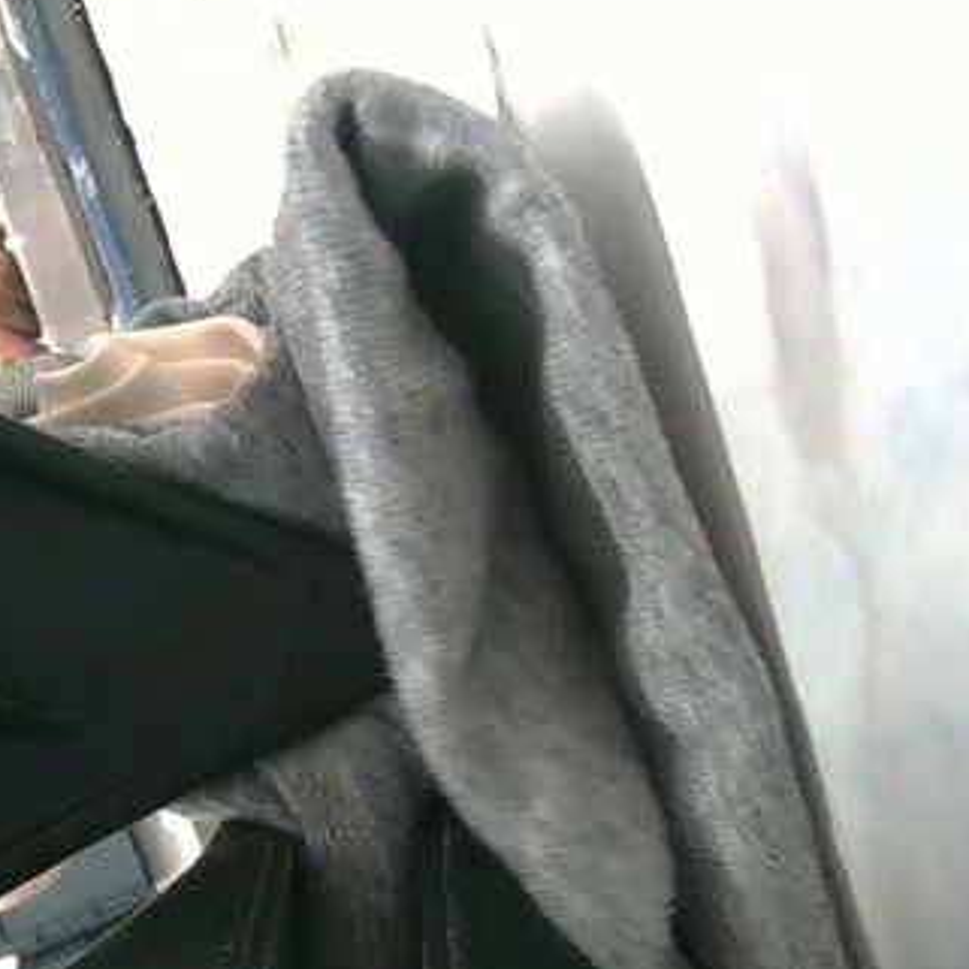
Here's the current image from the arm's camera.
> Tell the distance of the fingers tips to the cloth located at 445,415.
~2.8 inches
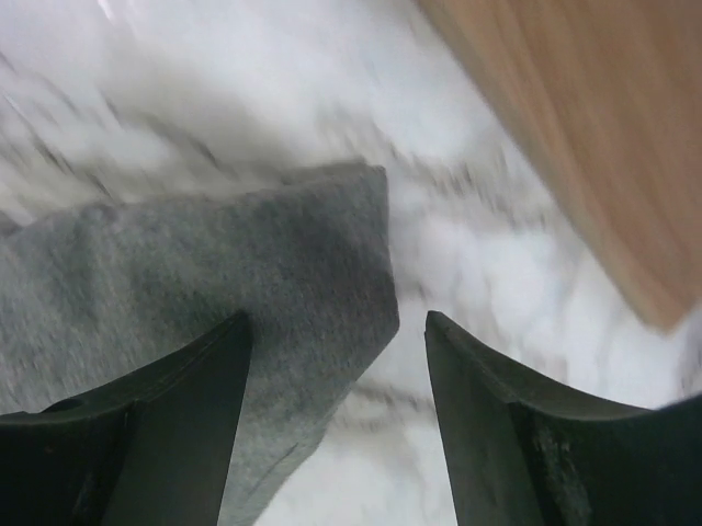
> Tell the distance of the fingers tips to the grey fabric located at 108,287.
~2.9 inches
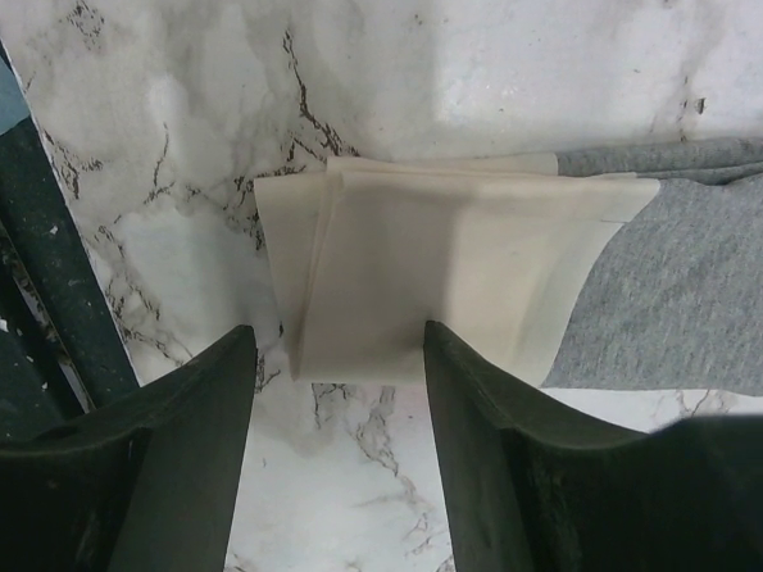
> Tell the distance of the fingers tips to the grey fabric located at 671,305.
~3.9 inches
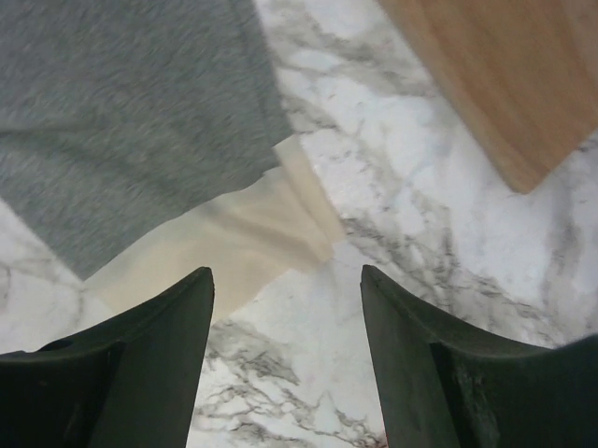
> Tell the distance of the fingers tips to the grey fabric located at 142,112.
~5.1 inches
